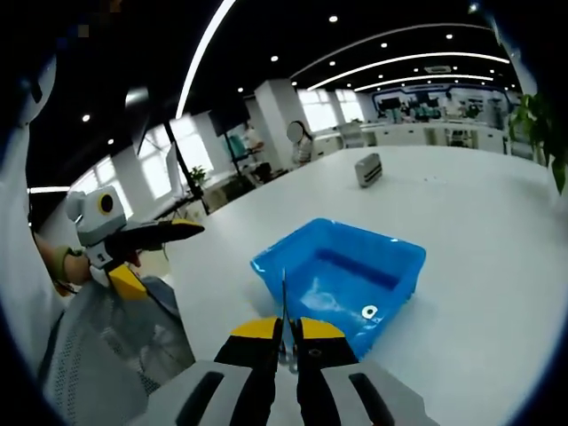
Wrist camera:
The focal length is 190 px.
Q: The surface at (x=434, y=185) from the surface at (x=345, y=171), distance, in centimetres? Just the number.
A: 35.3
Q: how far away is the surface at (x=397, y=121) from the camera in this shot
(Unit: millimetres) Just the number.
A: 4059
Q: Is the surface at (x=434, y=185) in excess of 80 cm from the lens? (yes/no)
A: no
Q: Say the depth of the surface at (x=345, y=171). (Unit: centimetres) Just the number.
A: 64.7
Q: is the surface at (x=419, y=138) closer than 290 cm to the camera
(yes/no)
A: yes
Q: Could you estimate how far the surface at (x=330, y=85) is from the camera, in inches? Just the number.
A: 192.0
